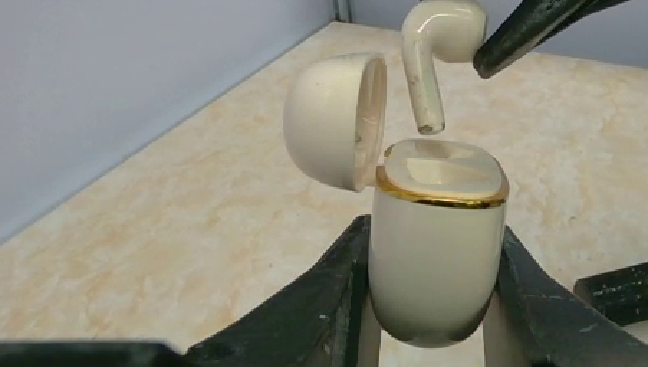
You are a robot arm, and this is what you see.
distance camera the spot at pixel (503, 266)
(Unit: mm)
107 mm
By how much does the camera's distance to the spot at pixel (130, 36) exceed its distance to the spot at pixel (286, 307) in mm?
616 mm
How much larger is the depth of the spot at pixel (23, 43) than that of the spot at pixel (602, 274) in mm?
201 mm
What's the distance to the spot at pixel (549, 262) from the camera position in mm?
481 mm
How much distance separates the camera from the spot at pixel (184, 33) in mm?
770 mm
